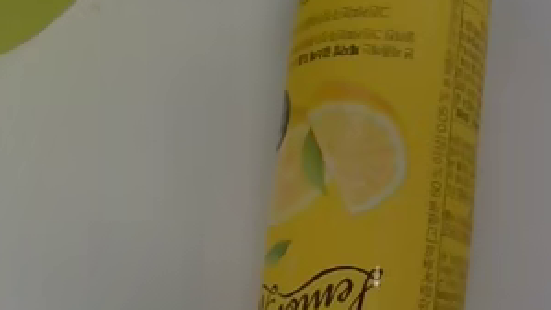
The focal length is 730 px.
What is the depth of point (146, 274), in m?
0.277
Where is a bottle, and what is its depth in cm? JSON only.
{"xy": [362, 299], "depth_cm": 19.7}
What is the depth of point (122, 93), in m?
0.292
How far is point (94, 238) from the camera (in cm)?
28.3
